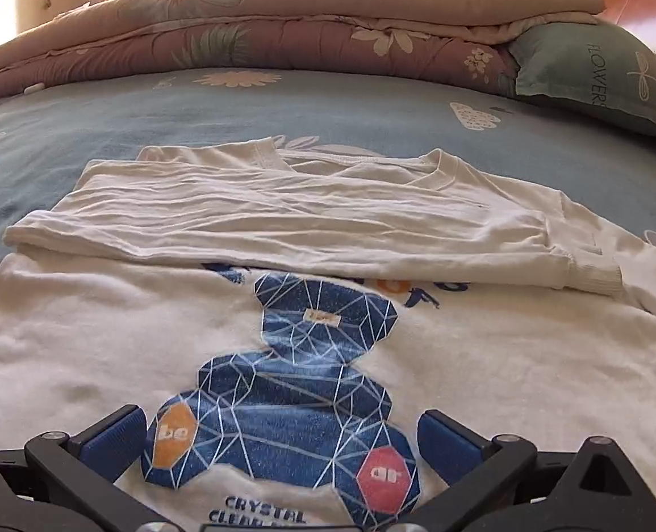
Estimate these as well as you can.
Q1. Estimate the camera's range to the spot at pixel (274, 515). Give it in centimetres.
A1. 12.2 centimetres from the camera.

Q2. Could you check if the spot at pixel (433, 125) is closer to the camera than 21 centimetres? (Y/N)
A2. N.

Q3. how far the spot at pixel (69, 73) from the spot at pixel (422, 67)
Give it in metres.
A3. Estimated: 0.816 metres.

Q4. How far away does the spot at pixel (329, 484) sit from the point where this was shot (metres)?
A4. The camera is 0.132 metres from the spot at pixel (329, 484).

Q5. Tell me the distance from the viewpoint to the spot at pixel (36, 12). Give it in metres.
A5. Somewhere near 1.729 metres.

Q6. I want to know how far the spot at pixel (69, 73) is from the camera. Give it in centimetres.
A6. Its depth is about 82.8 centimetres.

